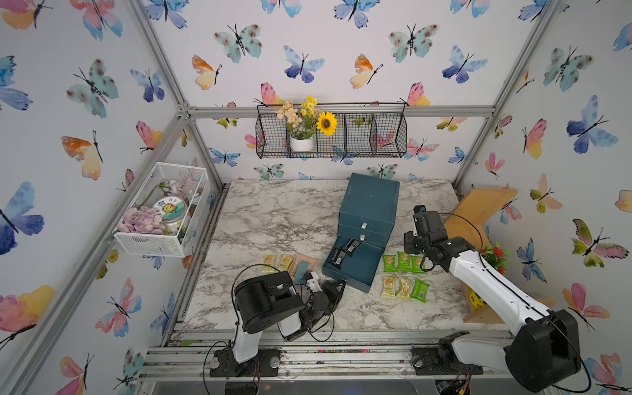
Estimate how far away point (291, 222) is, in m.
1.085
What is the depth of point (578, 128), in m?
0.651
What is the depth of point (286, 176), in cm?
125.9
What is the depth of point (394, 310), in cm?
85.8
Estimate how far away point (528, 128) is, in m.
0.818
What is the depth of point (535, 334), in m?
0.397
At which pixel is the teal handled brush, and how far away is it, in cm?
(302, 269), 93.4 cm
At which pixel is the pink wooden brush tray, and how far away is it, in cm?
(300, 265), 95.1 cm
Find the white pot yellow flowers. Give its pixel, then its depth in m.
(304, 119), 0.869 m
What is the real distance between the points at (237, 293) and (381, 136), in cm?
80.1
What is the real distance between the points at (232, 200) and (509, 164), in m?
1.166
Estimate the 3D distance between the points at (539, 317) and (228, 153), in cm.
115.5
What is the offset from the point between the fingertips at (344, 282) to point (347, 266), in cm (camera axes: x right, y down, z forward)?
1.7, -4.0, 6.5
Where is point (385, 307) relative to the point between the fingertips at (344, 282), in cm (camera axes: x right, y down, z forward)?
14.1, 8.0, -2.5
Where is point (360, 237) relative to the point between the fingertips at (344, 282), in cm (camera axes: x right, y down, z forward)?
6.1, -15.7, 1.7
